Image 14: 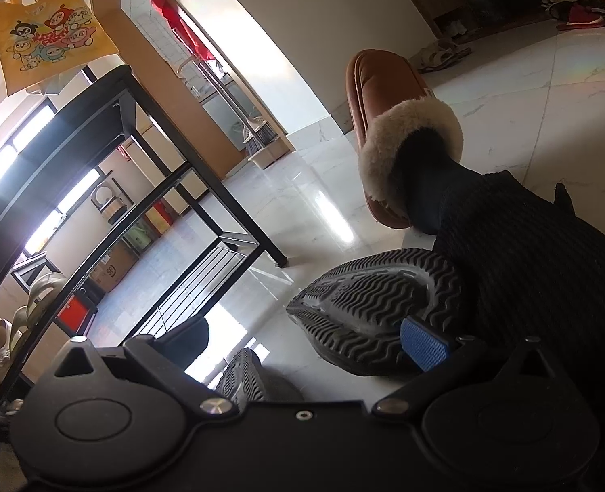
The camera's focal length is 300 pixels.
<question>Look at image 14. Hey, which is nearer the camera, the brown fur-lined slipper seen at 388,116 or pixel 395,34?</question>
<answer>The brown fur-lined slipper seen at 388,116</answer>
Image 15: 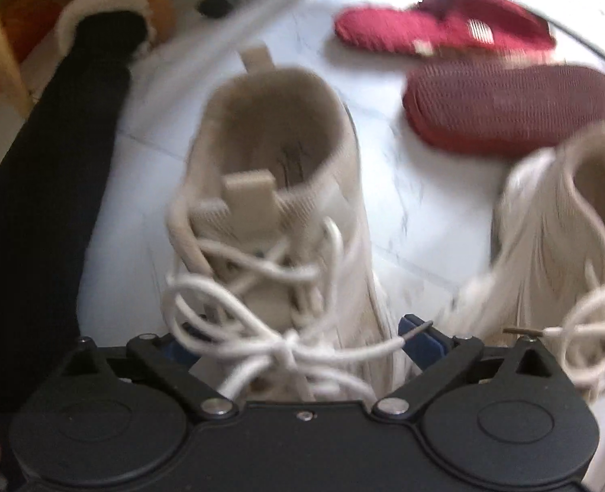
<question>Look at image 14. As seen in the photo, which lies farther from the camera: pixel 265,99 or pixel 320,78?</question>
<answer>Pixel 265,99</answer>
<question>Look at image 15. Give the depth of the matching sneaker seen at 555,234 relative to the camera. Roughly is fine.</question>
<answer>Approx. 11 centimeters</answer>
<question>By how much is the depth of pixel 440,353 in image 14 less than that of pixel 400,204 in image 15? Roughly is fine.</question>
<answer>12 centimeters</answer>
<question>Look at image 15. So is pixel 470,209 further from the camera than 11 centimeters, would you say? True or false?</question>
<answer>True</answer>
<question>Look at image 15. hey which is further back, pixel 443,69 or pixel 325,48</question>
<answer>Pixel 325,48</answer>
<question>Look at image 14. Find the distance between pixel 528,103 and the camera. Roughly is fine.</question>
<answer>Approx. 44 centimeters</answer>
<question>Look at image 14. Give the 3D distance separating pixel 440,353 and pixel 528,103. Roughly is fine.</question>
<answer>Approx. 64 centimeters</answer>
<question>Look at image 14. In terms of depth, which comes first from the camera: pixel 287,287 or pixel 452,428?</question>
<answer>Pixel 452,428</answer>
